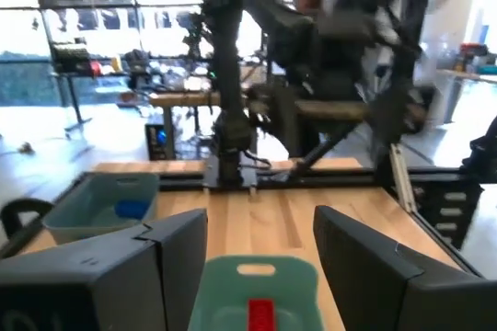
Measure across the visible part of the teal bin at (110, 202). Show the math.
Actual size: about 21.0 cm
Edges: (43, 217), (157, 189)
Apparent size = sqrt((157 - 43)^2 + (217 - 189)^2) = 117 px
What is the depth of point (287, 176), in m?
0.72
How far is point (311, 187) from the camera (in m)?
0.71
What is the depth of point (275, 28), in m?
0.41
